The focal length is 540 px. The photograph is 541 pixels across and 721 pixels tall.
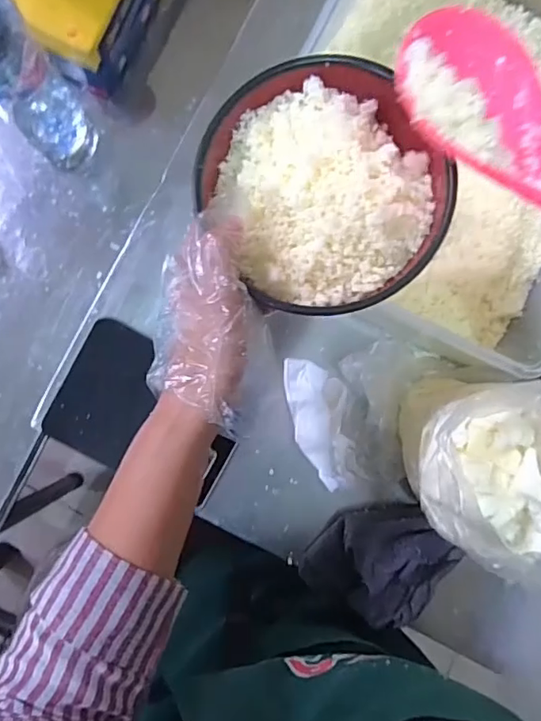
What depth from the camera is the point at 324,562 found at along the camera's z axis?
0.52m

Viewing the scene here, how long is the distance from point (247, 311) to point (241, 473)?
0.911ft

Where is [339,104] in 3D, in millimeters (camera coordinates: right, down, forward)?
(39, -146, 318)

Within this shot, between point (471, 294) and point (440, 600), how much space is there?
0.32 m

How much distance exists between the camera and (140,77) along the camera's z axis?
60.7 centimetres

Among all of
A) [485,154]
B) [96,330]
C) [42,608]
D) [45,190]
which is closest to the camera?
[485,154]

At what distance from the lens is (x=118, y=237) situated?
56.2 centimetres

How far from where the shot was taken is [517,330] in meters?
0.51

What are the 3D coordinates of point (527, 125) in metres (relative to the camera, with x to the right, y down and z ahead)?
(0.127, -0.116, 0.280)

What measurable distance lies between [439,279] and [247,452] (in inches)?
9.70

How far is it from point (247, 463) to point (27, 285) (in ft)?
0.98

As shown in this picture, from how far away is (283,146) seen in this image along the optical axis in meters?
0.32

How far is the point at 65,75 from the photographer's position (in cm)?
53.8

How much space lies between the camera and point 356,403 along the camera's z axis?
540 mm

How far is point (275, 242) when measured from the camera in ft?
1.07

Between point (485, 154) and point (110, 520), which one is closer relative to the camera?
point (485, 154)

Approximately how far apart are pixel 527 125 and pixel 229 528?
417 millimetres

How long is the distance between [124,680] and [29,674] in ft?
0.18

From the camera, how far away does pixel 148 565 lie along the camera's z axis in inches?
12.14

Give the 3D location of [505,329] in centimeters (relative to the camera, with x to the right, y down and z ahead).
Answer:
(22.0, -2.8, 52.2)

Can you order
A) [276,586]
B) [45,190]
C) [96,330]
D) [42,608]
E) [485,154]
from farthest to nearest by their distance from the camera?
[276,586]
[45,190]
[96,330]
[42,608]
[485,154]

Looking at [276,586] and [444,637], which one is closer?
[444,637]

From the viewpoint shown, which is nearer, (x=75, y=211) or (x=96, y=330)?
(x=96, y=330)
